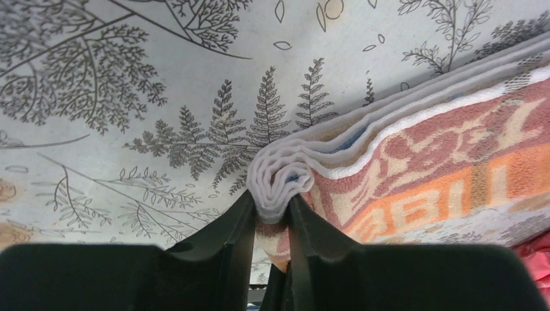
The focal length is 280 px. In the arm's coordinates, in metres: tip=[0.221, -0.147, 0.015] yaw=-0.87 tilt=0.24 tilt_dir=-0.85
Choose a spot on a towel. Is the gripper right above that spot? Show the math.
Towel: pixel (430, 157)
Where the gripper would land: (271, 194)
Error right in the picture ≈ 0.091 m
Error up in the picture ≈ 0.008 m
Picture right, in the arm's axes = (cos(yaw), sin(yaw)) = (cos(-0.87), sin(-0.87)) = (0.645, -0.764)
Picture up, in the arm's axes = (-sin(yaw), cos(yaw)) = (0.764, 0.645)
Move = error right · picture right + error up · picture up = 0.091 · (0.645, -0.764) + 0.008 · (0.764, 0.645) = (0.065, -0.064) m
Target = tip + move = (0.221, -0.147) + (0.065, -0.064) = (0.286, -0.211) m
Distance to move = √(0.065² + (-0.064)²) = 0.091 m
Lined up (within 0.02 m)? 0.091 ≥ 0.02, so no
